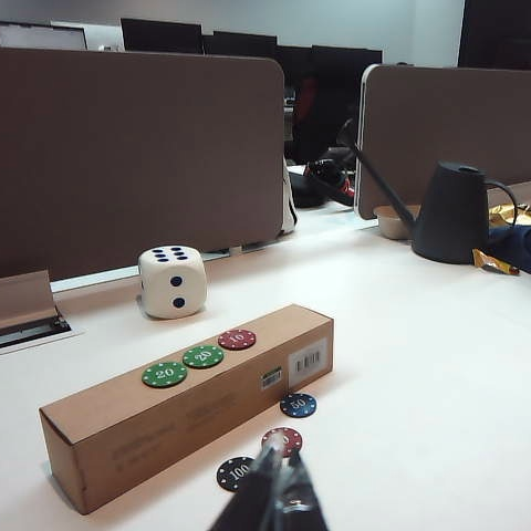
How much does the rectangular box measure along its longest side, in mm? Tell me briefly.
Maybe 294 mm.
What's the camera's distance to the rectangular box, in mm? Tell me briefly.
That's 439 mm.
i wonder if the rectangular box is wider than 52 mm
yes
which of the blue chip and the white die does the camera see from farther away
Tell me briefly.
That's the white die.
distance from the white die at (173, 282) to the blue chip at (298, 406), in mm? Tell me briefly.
Best guess: 270 mm.
